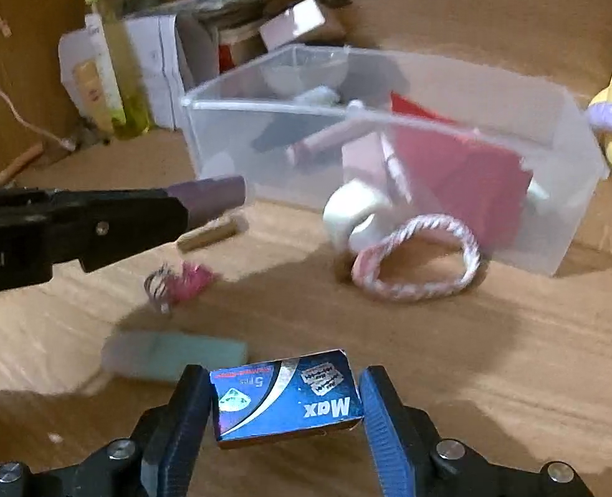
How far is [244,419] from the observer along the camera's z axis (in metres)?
0.109

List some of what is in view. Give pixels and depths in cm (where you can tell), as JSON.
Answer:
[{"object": "purple cap", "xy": [214, 195], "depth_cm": 17.0}, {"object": "bin", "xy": [382, 161], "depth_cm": 20.5}, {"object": "pink-white bracelet", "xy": [414, 261]}, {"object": "pink trinket", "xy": [180, 286], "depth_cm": 21.0}, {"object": "pale green case", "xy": [177, 357]}]

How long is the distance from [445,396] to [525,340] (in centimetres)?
5.5

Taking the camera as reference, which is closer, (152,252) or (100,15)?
(152,252)

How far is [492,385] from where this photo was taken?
149 mm

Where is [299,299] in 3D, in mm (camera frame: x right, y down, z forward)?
(-3, 27, 199)

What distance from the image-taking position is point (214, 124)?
0.240 metres

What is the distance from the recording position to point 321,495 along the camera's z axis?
121 mm

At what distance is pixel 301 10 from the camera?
1.157 ft

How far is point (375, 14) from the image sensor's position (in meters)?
0.385

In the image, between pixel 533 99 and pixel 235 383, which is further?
pixel 533 99

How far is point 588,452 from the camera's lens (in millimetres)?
115

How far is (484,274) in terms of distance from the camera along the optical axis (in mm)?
201

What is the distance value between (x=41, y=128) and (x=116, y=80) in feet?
0.542

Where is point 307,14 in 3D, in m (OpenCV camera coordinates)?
(0.005, -0.246, 0.352)

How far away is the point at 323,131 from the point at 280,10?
24.1 centimetres

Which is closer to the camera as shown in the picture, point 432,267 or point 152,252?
point 432,267

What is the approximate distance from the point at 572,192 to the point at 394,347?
119mm
